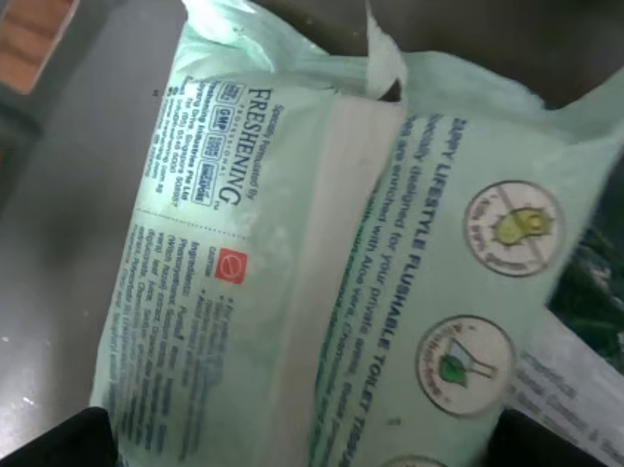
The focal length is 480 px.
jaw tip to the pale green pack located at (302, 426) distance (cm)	2.0
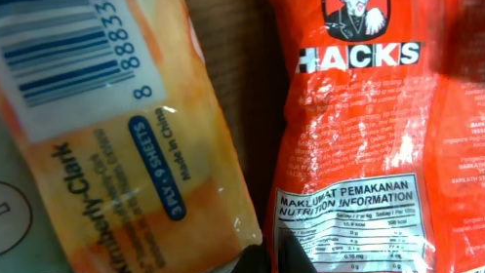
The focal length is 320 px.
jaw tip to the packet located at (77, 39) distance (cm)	7.5
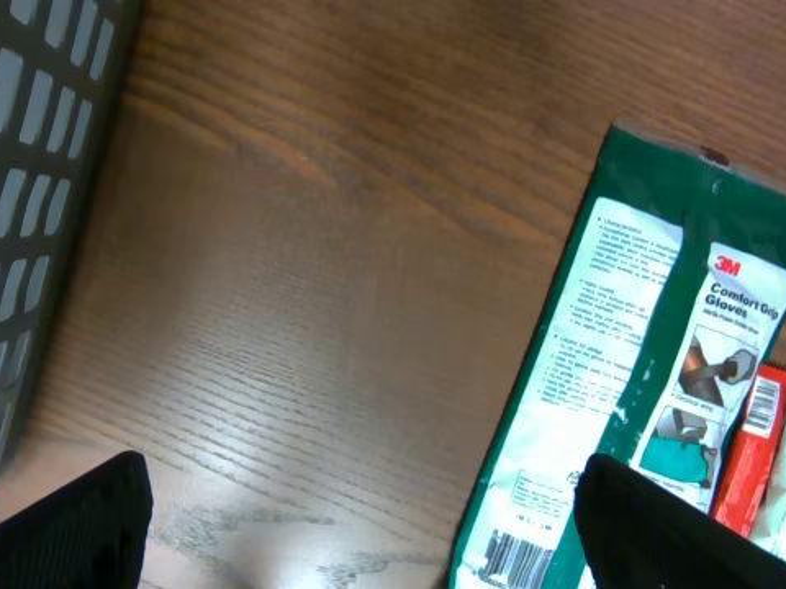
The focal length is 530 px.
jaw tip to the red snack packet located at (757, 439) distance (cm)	31.2
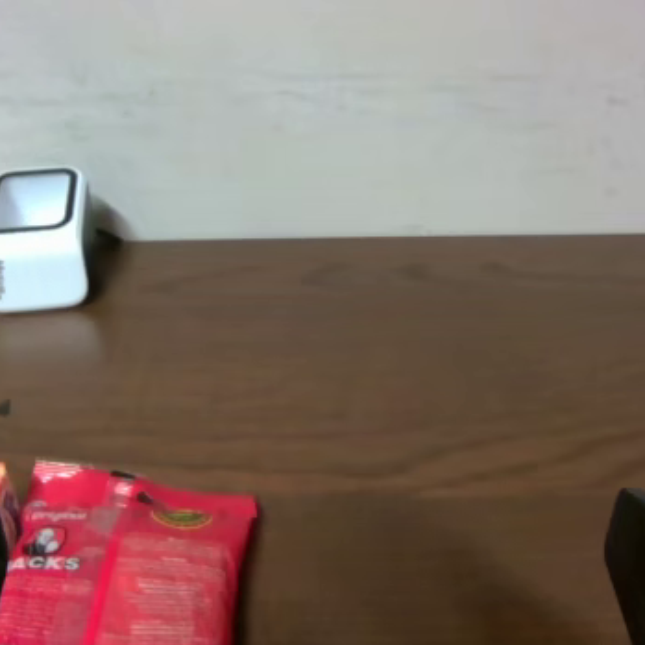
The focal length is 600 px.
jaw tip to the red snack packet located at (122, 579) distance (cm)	16.9
